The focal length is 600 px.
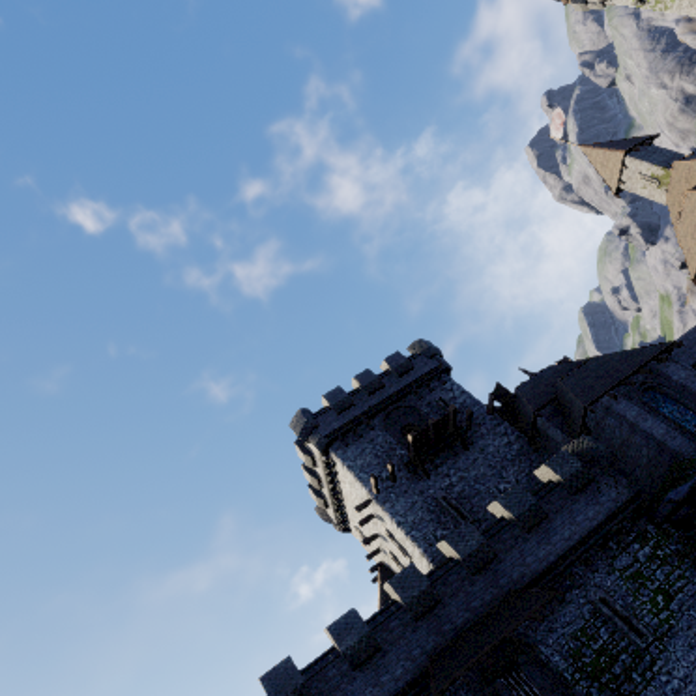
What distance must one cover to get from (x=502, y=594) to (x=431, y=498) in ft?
34.8

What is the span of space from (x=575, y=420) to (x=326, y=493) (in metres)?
18.4

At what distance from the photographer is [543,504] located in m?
26.3

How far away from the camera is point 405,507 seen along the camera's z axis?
33.9 metres

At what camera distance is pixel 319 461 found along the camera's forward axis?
3935 cm

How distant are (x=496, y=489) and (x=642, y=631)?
40.3 feet

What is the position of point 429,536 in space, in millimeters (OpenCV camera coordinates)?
(4491, 10224, 32411)

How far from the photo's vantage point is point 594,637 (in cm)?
2243

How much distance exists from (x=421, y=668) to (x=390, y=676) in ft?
3.96

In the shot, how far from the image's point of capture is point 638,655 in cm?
2176

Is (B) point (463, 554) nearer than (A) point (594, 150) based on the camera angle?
Yes

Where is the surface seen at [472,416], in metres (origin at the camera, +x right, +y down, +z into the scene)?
(7.67, 4.18, 36.45)

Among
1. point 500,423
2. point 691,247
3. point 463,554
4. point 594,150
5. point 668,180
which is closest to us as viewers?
point 463,554

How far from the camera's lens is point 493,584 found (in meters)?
24.0

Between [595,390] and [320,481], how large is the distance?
19615mm

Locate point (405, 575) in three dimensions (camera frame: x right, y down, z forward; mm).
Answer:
(2372, 9249, 24244)

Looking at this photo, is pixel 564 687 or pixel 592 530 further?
pixel 592 530

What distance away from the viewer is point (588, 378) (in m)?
32.4

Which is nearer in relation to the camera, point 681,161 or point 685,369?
point 685,369

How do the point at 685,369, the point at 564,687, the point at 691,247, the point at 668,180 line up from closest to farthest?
the point at 564,687 → the point at 685,369 → the point at 691,247 → the point at 668,180

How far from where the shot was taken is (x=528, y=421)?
3534 centimetres

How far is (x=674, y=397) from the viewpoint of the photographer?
30141mm

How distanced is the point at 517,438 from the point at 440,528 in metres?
7.74
